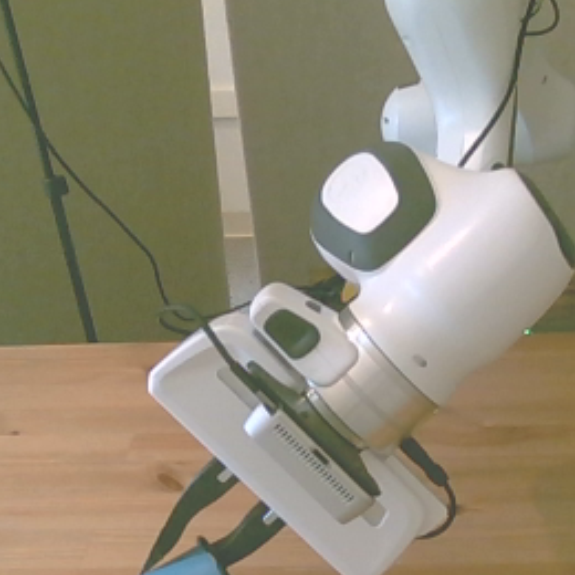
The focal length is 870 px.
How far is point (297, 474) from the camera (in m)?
0.547
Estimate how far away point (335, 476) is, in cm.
55.1
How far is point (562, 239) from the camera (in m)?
0.501
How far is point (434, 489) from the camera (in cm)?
56.7
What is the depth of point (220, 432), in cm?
53.9
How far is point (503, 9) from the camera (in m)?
0.634
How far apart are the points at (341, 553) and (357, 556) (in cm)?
1.0
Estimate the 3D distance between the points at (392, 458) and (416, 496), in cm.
2.9
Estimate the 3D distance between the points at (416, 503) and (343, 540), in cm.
5.3
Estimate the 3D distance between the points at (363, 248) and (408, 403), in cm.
9.8
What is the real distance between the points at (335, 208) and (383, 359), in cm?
11.1
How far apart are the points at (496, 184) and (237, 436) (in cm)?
21.7
